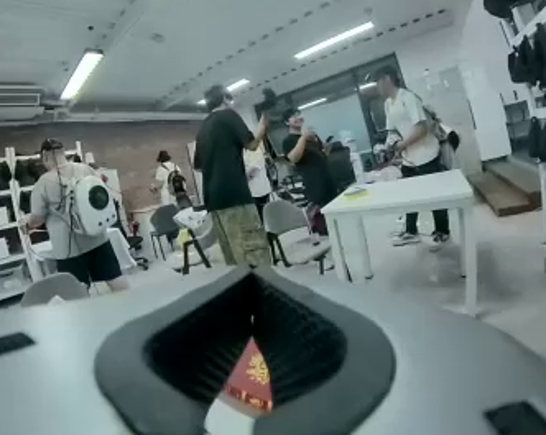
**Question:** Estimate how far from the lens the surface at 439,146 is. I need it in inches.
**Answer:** 72.3 in

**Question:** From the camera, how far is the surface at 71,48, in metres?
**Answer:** 1.866 m

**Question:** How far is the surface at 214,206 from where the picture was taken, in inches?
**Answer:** 63.7 in

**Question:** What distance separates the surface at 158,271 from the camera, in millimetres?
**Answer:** 3252 mm

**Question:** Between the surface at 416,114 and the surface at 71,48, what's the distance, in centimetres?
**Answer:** 365.4 cm

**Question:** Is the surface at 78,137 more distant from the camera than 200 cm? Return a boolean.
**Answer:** True

